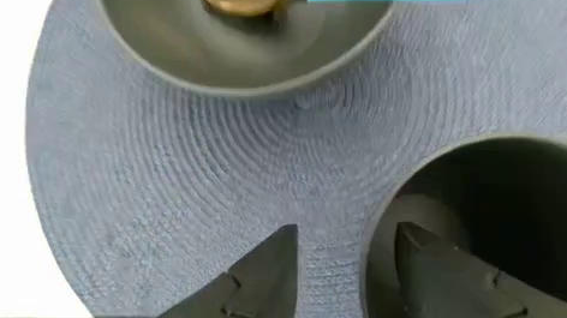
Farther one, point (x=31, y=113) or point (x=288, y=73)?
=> point (x=31, y=113)
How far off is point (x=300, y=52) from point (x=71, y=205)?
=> 17.0 centimeters
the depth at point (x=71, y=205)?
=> 24.9 centimeters
